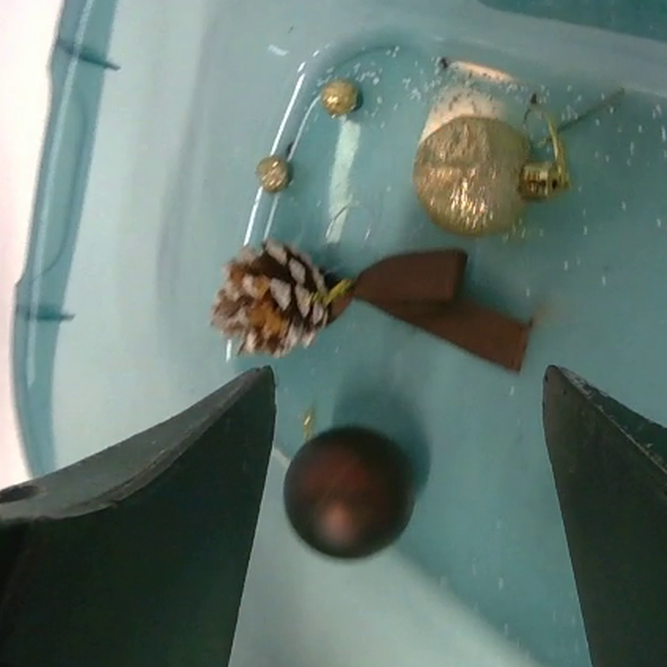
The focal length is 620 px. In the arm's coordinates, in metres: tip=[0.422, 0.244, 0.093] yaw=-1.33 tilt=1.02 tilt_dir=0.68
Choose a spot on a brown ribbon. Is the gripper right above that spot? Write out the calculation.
Brown ribbon: at (455, 313)
Where the gripper would land: (525, 361)
Gap right in the image ≈ -0.024 m
Gap up in the image ≈ 0.016 m
Image right, in the arm's axes = (cos(yaw), sin(yaw)) = (cos(-1.33), sin(-1.33)) = (0.238, -0.971)
Image up, in the arm's axes = (-sin(yaw), cos(yaw)) = (0.971, 0.238)
Move = gap right × image right + gap up × image up = -0.024 × (0.238, -0.971) + 0.016 × (0.971, 0.238) = (0.010, 0.027) m
New position = tip + move = (0.422, 0.244) + (0.010, 0.027) = (0.432, 0.271) m
Distance to move = √(0.010² + 0.027²) = 0.029 m
Lined up (within 0.02 m)? 0.029 ≥ 0.02, so no
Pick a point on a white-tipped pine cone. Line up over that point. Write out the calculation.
White-tipped pine cone: at (274, 298)
Where the gripper would land: (525, 361)
Gap right in the image ≈ -0.083 m
Gap up in the image ≈ 0.022 m
Image right, in the arm's axes = (cos(yaw), sin(yaw)) = (cos(-1.33), sin(-1.33)) = (0.238, -0.971)
Image up, in the arm's axes = (-sin(yaw), cos(yaw)) = (0.971, 0.238)
Move = gap right × image right + gap up × image up = -0.083 × (0.238, -0.971) + 0.022 × (0.971, 0.238) = (0.002, 0.086) m
New position = tip + move = (0.422, 0.244) + (0.002, 0.086) = (0.424, 0.330) m
Distance to move = √(0.002² + 0.086²) = 0.086 m
Already lined up (within 0.02 m)? 0.086 ≥ 0.02, so no
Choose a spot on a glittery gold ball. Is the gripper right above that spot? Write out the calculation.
Glittery gold ball: at (471, 173)
Where the gripper would land: (525, 361)
Gap right in the image ≈ -0.004 m
Gap up in the image ≈ 0.058 m
Image right, in the arm's axes = (cos(yaw), sin(yaw)) = (cos(-1.33), sin(-1.33)) = (0.238, -0.971)
Image up, in the arm's axes = (-sin(yaw), cos(yaw)) = (0.971, 0.238)
Move = gap right × image right + gap up × image up = -0.004 × (0.238, -0.971) + 0.058 × (0.971, 0.238) = (0.055, 0.018) m
New position = tip + move = (0.422, 0.244) + (0.055, 0.018) = (0.477, 0.262) m
Distance to move = √(0.055² + 0.018²) = 0.058 m
Lined up (within 0.02 m)? 0.058 ≥ 0.02, so no
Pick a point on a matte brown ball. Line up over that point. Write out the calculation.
Matte brown ball: at (350, 491)
Where the gripper would land: (525, 361)
Gap right in the image ≈ -0.047 m
Gap up in the image ≈ -0.042 m
Image right, in the arm's axes = (cos(yaw), sin(yaw)) = (cos(-1.33), sin(-1.33)) = (0.238, -0.971)
Image up, in the arm's axes = (-sin(yaw), cos(yaw)) = (0.971, 0.238)
Move = gap right × image right + gap up × image up = -0.047 × (0.238, -0.971) + (-0.042) × (0.971, 0.238) = (-0.052, 0.036) m
New position = tip + move = (0.422, 0.244) + (-0.052, 0.036) = (0.370, 0.280) m
Distance to move = √((-0.052)² + 0.036²) = 0.063 m
Already lined up (within 0.02 m)? 0.063 ≥ 0.02, so no
